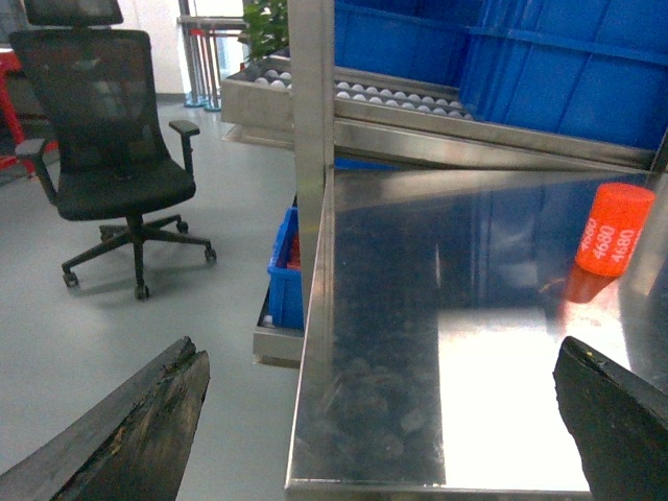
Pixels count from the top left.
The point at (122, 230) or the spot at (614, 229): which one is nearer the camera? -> the spot at (614, 229)
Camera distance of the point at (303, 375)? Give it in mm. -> 303 millimetres
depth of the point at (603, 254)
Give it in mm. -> 419 millimetres
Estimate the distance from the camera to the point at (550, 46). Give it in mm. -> 706 millimetres
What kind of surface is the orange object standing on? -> It is standing on a smooth, shiny metal tabletop.
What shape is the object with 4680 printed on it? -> It is a cylinder.
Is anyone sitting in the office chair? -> No, the office chair is empty.
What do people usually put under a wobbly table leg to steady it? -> A folded piece of paper or cardboard
